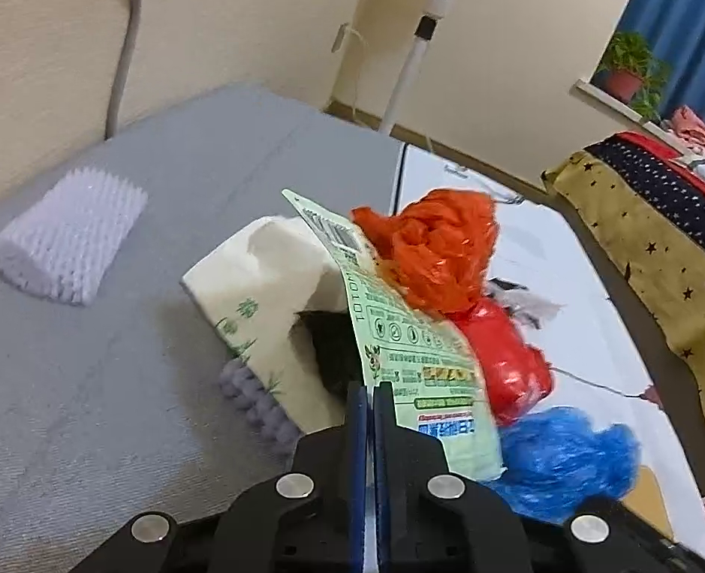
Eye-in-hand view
Q: How far away from the viewer does the point at <259, 309> sit? (in mm) Leave out the unit.
A: 214
Q: In terms of distance to the camera, which is greater: point <521, 468> or point <523, 35>?
A: point <523, 35>
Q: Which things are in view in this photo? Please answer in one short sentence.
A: Crumpled orange, red and blue plastic bags, a green printed package, a piece of printed white paper, foam netting, a clipboard, a potted plant and a gripper are in view.
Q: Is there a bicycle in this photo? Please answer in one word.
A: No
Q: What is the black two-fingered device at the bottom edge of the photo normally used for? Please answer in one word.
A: Gripping
Q: What's nearer the camera in this picture, point <447, 64> or point <441, 284>?
A: point <441, 284>
